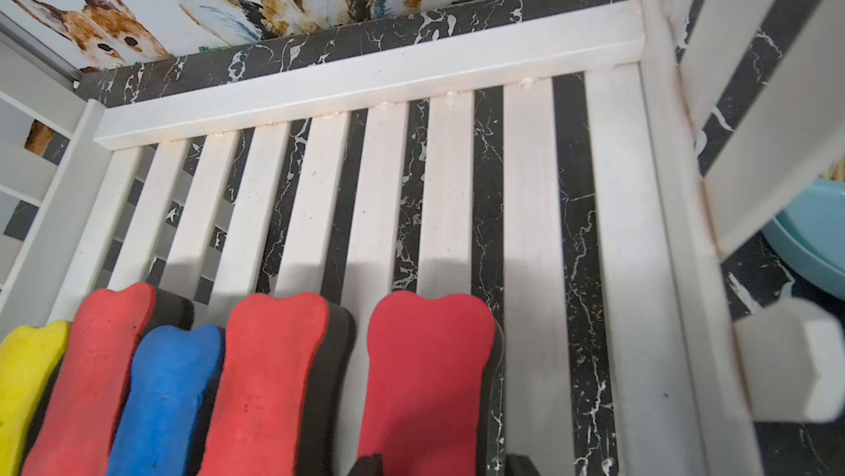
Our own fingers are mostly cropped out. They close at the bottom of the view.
How far is the separate red eraser at (x=63, y=473) from the end of the gripper fingers? Measure in centimeters. Return JSON.
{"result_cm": 13.0}
